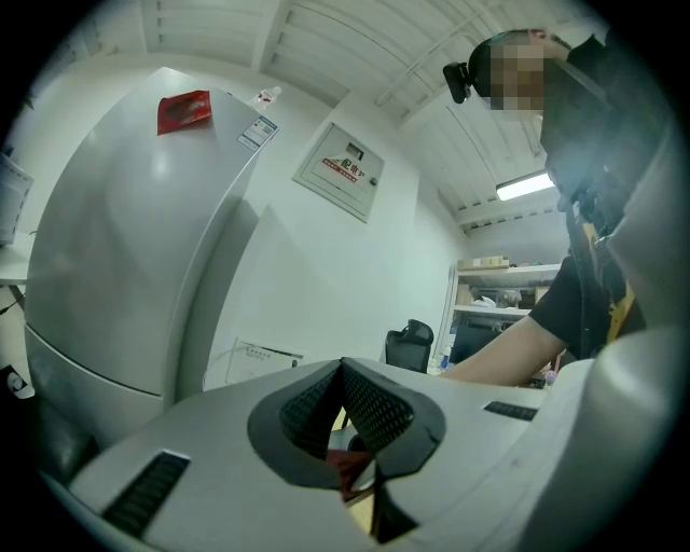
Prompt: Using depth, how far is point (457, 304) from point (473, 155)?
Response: They're about 164.2 cm apart.

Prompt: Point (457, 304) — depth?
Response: It's roughly 161.4 cm from the lens.

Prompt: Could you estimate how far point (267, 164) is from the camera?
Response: 76.8 cm.

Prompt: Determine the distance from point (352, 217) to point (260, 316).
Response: I'd say 67.5 cm.

